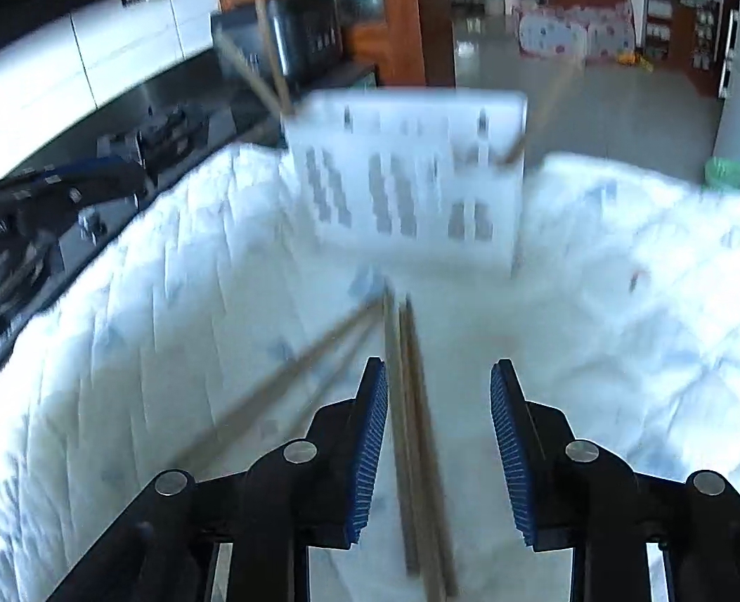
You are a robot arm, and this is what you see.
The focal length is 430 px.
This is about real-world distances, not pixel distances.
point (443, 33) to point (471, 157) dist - 1.001 metres.
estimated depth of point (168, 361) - 0.365 metres.
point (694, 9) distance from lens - 2.364 metres.
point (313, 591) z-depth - 0.213 metres.
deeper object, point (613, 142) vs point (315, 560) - Point (613, 142).
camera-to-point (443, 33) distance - 1.082 metres.
